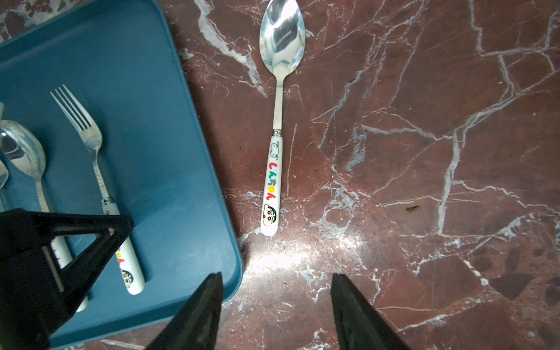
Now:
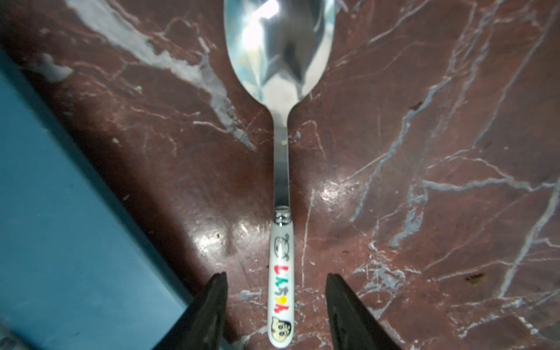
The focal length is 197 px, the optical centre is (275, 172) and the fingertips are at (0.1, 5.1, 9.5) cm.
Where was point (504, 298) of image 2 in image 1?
[444, 235]
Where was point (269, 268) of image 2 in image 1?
[266, 168]
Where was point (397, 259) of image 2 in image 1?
[352, 182]
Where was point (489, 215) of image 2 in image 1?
[411, 155]
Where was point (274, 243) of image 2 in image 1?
[270, 148]
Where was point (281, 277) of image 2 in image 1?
[272, 171]
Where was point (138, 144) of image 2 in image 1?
[211, 90]
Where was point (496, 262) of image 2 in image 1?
[427, 197]
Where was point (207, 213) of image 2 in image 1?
[237, 131]
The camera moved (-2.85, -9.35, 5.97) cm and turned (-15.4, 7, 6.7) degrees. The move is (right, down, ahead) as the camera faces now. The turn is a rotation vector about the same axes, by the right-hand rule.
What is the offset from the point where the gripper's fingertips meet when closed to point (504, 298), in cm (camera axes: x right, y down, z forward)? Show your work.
In image 1: (444, 235)
Lens distortion: small
Without the rotation = (444, 235) rotated by (15.4, -7, -6.7) degrees = (404, 161)
Disparity in y = 161 − 298 = -137 px
Pixels from centre = 161 − 172 = -11 px
Depth = (focal length × move down − pixels from centre × move ahead) / disparity = (197 × (-9.35) − (-11) × 5.97) / (-137) = (-1841.95 − (-65.67)) / (-137) = -1776.28 / (-137) = 13.0 cm
Right of the camera ≈ 15.2 cm
Down from the camera ≈ 7.8 cm
Offset = (right, down, depth) − fingertips = (15.2, 7.8, 13.0) − (0.1, 5.1, 9.5) = (15.1, 2.7, 3.5) cm
If I closed now, would that point be between the fingertips? no
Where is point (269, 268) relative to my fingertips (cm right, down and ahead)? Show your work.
In image 1: (266, 168)
Lens distortion: small
Without the rotation = (266, 168) rotated by (15.4, -7, -6.7) degrees = (237, 116)
Disparity in y = 116 − 268 = -152 px
Pixels from centre = 116 − 172 = -56 px
Depth = (focal length × move down − pixels from centre × move ahead) / disparity = (197 × (-9.35) − (-56) × 5.97) / (-152) = (-1841.95 − (-334.32)) / (-152) = -1507.63 / (-152) = 9.9 cm
Right of the camera ≈ -0.3 cm
Down from the camera ≈ 4.5 cm
Offset = (right, down, depth) − fingertips = (-0.3, 4.5, 9.9) − (0.1, 5.1, 9.5) = (-0.4, -0.6, 0.4) cm
If I closed now, would that point be between the fingertips? maybe
